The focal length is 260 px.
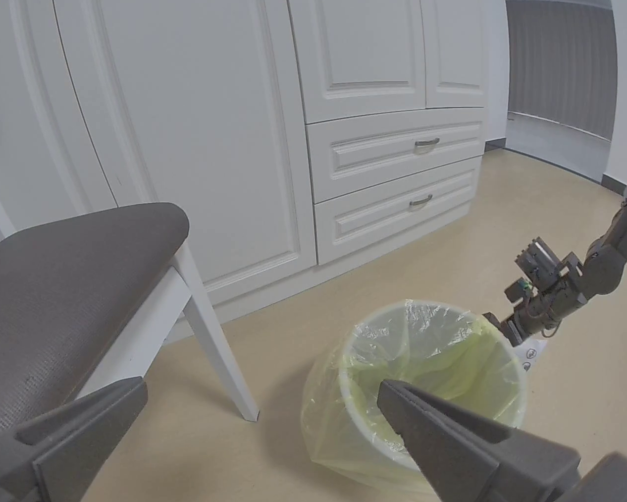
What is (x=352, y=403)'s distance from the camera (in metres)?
0.251

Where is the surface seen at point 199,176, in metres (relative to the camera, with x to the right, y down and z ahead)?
(-0.210, -0.142, 0.441)

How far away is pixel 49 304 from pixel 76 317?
29 mm

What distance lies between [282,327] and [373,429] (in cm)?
43.6

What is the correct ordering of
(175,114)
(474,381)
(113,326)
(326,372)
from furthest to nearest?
(175,114) > (474,381) > (326,372) > (113,326)

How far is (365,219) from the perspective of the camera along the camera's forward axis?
2.383 ft

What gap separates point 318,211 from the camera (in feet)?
2.056

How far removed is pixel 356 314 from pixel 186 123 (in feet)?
1.911

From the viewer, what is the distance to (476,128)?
0.836m

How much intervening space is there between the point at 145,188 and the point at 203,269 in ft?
0.723

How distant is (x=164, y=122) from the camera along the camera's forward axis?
36.2 centimetres

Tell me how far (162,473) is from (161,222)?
0.487 meters

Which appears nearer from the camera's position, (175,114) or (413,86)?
(175,114)

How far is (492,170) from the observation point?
1561 millimetres

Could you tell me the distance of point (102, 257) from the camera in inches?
5.48

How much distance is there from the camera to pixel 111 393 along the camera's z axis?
0.061 m

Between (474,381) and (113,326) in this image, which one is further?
(474,381)

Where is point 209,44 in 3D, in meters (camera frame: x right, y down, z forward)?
(-0.159, -0.355, 0.340)

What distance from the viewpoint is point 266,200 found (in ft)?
1.775

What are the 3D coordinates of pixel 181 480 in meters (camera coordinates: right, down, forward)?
(-0.217, 0.420, 0.320)

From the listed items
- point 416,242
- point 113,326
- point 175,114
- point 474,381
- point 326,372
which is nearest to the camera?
point 113,326

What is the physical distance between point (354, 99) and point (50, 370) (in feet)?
2.127

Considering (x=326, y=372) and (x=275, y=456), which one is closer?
(x=326, y=372)
